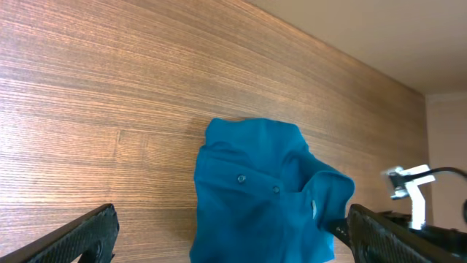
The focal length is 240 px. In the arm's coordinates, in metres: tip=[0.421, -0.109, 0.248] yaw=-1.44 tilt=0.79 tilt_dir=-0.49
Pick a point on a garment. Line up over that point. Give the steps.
Garment: at (273, 193)
Spot straight below the gripper: (133, 183)
Error right in the picture ≈ 0.200 m
Error up in the picture ≈ -0.018 m
Picture right, in the arm's axes = (cos(yaw), sin(yaw)) = (cos(-1.44), sin(-1.44)) = (0.130, -0.991)
Picture up, in the arm's axes = (-sin(yaw), cos(yaw)) = (0.991, 0.130)
Move = error right × picture right + error up × picture up = 0.200 × (0.130, -0.991) + (-0.018) × (0.991, 0.130) = (0.008, -0.201) m
New position = tip + move = (0.421, -0.109) + (0.008, -0.201) = (0.429, -0.310) m
Distance to move = √(0.008² + (-0.201)²) = 0.201 m
Lined up to begin with (within 0.02 m)? 0.201 ≥ 0.02, so no
